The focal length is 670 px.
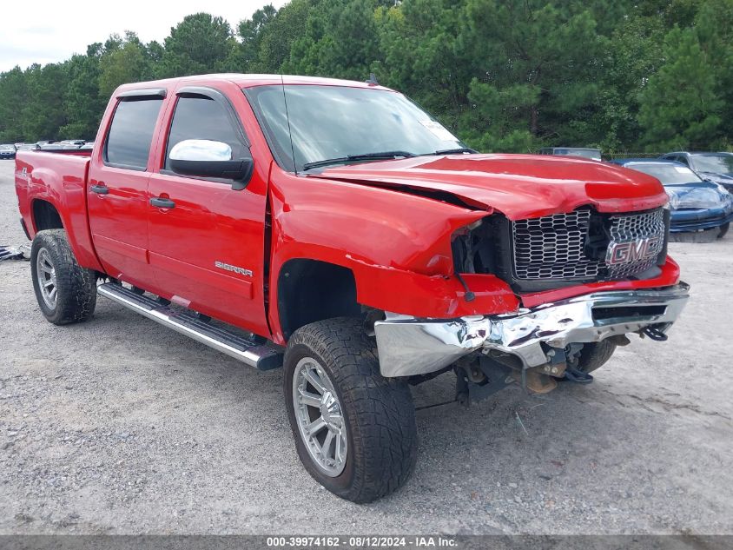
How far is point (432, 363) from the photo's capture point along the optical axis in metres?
2.83

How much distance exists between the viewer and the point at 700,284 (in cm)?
758

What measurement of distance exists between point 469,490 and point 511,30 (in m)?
19.7

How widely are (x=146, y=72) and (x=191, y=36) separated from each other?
13.2 m

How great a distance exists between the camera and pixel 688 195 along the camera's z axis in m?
11.7

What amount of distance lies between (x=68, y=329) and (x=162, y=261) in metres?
2.12

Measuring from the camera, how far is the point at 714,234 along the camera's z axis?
11637 mm

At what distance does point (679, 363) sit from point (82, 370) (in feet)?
14.5

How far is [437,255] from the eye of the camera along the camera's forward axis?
2766 mm

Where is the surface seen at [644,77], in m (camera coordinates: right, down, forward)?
(11.49, -8.14, 27.85)

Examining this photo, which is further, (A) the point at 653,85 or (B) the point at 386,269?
(A) the point at 653,85

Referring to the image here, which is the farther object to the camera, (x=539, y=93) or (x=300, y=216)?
(x=539, y=93)

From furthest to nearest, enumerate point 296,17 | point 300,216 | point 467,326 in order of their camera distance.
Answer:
point 296,17
point 300,216
point 467,326

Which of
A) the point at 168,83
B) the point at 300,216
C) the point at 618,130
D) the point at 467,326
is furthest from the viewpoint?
the point at 618,130

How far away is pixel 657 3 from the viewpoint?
34.5m

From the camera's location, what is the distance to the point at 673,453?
144 inches

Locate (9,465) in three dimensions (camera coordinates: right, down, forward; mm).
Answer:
(-1885, 1006, 3565)

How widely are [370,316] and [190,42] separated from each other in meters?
65.7

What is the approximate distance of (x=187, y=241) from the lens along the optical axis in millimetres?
4124

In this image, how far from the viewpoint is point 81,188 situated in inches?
210

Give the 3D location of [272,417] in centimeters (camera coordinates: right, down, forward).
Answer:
(-58, 88, 418)

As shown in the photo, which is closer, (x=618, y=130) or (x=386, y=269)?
(x=386, y=269)

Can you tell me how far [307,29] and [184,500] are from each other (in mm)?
39715
